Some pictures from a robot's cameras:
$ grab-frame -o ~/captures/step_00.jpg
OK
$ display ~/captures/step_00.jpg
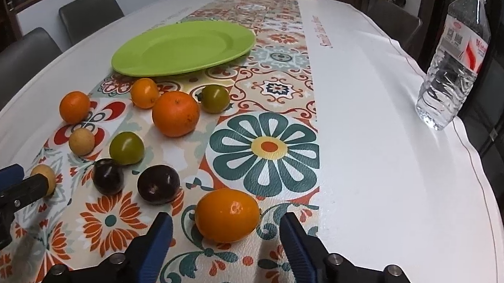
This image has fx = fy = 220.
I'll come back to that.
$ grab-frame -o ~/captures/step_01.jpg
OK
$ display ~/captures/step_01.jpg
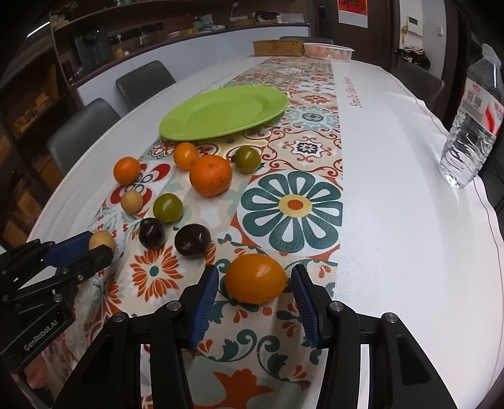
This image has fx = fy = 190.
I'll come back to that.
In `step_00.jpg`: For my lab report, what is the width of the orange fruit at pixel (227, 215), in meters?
roughly 0.036 metres
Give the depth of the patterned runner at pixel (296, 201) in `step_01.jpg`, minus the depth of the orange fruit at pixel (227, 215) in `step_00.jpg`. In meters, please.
0.055 metres
